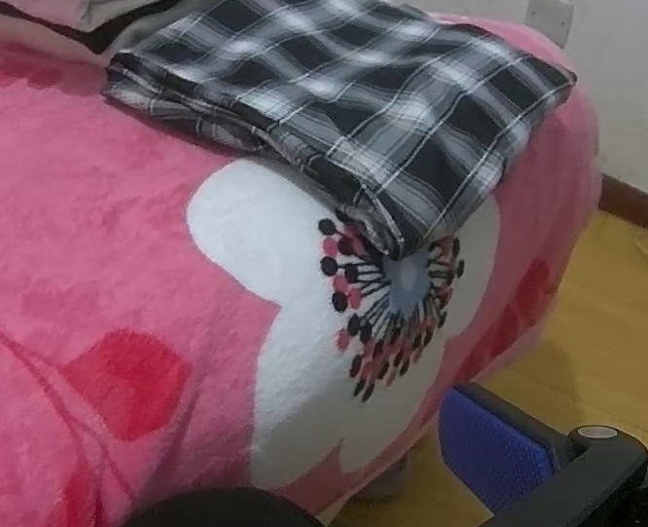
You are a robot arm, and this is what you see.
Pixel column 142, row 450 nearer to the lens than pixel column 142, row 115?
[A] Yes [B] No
[A] Yes
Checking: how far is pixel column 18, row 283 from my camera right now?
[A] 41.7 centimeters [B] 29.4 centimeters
[B] 29.4 centimeters
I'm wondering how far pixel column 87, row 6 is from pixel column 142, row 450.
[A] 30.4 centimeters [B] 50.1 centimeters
[A] 30.4 centimeters
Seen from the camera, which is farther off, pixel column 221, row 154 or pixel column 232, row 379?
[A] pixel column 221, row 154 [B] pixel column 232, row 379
[A] pixel column 221, row 154
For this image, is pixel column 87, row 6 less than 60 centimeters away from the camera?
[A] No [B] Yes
[B] Yes
